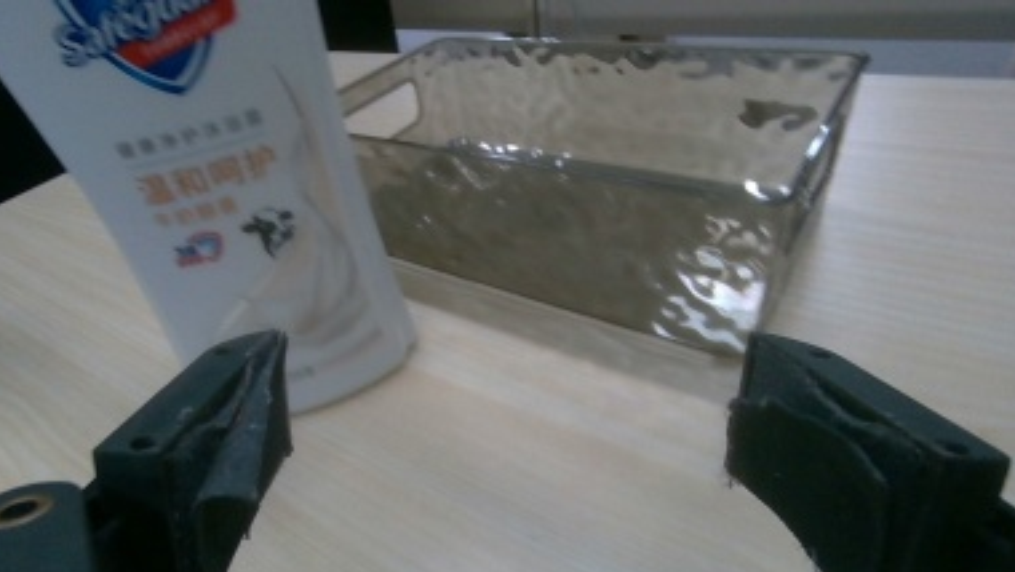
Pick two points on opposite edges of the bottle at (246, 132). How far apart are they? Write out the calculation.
True span ≈ 8.8 cm
Edge pixels: (107, 226), (329, 77)
Apparent span = √((329 - 107)² + (226 - 77)²) = 267 px
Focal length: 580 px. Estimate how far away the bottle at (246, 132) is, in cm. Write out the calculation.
Distance = focal length · true span / apparent span = 580 · 8.8 / 267 = 19.1 cm
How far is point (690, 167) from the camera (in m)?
0.352
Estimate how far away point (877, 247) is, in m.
0.279
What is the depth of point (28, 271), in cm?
40.0
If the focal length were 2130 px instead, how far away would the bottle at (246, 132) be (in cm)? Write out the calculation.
Distance = focal length · true span / apparent span = 2130 · 8.8 / 267 = 70.2 cm
